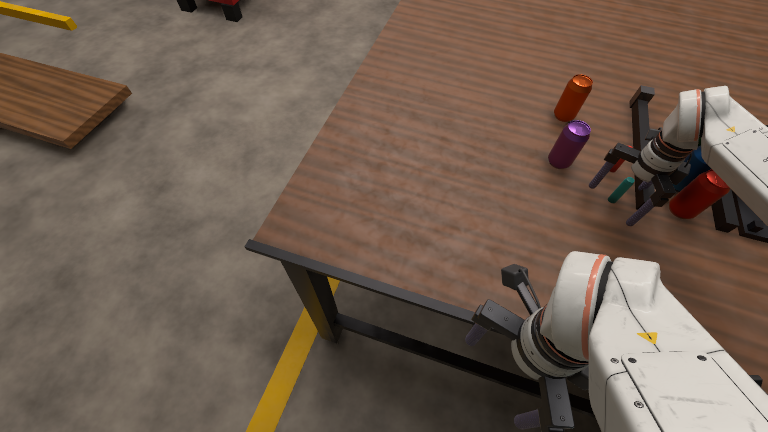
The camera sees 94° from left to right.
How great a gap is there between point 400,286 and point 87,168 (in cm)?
217.0

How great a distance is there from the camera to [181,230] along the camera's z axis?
1815 millimetres

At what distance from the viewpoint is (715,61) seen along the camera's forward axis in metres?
1.159

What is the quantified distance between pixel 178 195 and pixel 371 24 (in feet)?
6.359

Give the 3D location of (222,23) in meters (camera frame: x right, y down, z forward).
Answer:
(-1.264, -1.507, 2.835)

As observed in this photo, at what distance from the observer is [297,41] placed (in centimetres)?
270.9

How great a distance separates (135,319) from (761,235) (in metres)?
2.097

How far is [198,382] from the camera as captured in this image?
143.7 centimetres

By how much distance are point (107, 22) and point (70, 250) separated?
210.2 cm

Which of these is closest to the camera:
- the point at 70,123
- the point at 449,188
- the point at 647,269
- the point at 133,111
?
the point at 647,269

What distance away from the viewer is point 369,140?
962 millimetres

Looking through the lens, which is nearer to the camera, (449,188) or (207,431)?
(449,188)

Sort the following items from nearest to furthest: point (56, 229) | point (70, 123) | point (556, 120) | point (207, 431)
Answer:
point (556, 120)
point (207, 431)
point (56, 229)
point (70, 123)

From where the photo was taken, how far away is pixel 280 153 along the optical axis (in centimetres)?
209.9

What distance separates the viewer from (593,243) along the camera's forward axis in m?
0.796

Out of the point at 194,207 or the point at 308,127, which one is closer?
the point at 194,207

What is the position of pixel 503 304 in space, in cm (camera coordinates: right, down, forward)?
(23.8, 17.6, 72.0)

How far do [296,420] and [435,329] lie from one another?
648mm

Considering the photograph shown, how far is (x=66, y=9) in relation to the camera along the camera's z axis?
293.4 cm

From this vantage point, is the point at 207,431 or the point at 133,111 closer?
the point at 207,431

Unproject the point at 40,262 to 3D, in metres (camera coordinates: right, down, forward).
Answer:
(-1.627, 0.220, 1.716)

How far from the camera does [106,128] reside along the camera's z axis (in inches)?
86.68

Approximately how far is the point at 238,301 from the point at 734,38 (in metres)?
2.123
